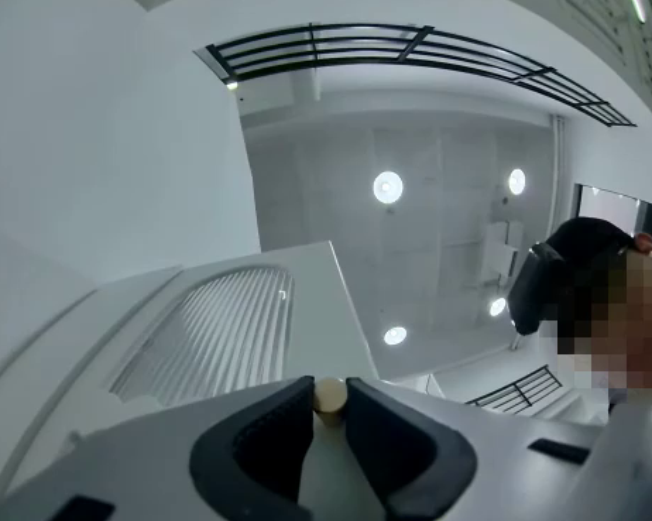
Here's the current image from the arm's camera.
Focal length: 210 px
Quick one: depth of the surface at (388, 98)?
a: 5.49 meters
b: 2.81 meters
b
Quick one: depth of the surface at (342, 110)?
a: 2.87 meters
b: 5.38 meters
a
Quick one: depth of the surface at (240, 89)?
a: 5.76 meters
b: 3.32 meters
b
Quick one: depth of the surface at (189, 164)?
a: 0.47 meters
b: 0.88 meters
b
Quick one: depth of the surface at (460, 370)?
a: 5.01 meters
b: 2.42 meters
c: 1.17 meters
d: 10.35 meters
a
